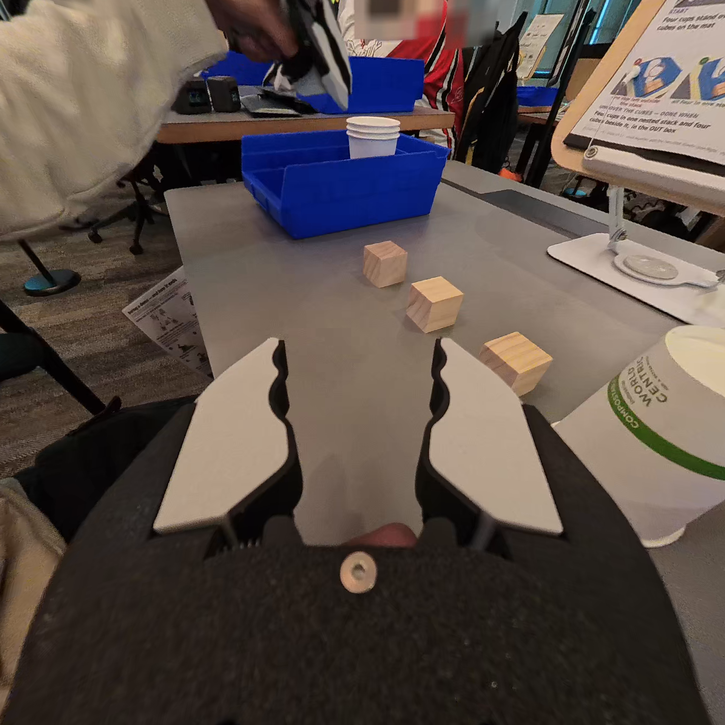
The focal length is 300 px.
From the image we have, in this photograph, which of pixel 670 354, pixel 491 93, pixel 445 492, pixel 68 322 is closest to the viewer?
pixel 445 492

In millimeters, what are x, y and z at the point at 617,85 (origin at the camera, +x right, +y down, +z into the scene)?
(293, -318, 350)

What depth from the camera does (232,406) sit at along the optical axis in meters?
0.088

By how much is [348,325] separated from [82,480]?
339 mm

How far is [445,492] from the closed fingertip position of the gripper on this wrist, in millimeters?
87

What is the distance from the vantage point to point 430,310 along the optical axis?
301 mm

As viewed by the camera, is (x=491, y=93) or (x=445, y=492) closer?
(x=445, y=492)

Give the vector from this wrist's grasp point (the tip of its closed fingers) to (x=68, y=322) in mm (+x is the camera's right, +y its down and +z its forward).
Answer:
(-1408, -183, 1314)

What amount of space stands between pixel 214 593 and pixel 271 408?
0.046 m

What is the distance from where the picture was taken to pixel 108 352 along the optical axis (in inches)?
51.81

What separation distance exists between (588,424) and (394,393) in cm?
13.4

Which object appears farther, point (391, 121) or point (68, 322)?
point (68, 322)

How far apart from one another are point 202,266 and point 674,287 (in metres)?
0.618

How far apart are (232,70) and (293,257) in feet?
4.750

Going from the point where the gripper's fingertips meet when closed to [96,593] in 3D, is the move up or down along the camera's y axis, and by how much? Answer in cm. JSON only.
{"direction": "down", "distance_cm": 4.7}

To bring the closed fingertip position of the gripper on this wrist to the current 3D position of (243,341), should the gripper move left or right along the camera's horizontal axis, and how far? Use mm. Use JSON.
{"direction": "left", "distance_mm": 117}

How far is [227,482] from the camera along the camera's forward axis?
0.221ft

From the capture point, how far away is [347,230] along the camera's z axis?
0.500 meters

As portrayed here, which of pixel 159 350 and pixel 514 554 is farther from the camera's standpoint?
pixel 159 350

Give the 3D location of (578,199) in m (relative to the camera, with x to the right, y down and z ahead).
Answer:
(1.811, -1.364, 2.552)

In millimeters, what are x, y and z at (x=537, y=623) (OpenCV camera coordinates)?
(25, 38, 44)

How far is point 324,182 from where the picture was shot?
16.65 inches

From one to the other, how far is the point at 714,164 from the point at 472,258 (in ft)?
0.773

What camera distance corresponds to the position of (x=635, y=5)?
4.789m

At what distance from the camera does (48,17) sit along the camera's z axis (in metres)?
0.257

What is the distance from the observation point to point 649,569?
54mm

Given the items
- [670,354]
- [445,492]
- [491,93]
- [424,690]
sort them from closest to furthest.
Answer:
[424,690] < [445,492] < [670,354] < [491,93]
